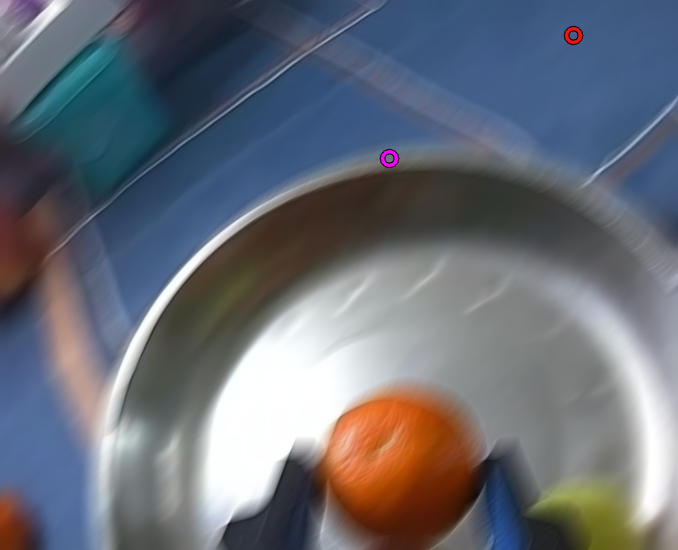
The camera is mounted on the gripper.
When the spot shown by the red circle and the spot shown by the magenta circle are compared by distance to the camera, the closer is the spot shown by the magenta circle.
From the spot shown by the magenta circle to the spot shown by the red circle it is 16 cm.
